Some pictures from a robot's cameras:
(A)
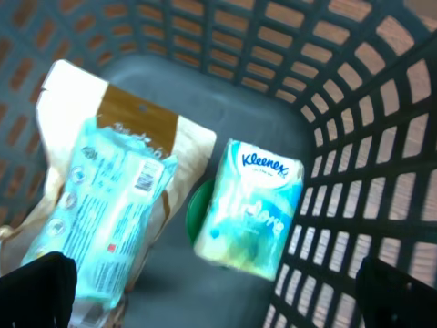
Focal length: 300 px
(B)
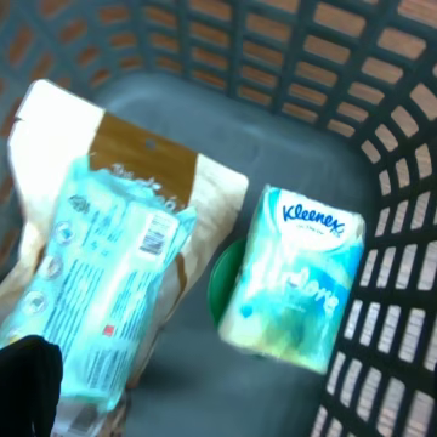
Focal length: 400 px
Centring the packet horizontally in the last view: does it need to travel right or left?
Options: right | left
right
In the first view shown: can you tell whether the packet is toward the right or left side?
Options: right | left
left
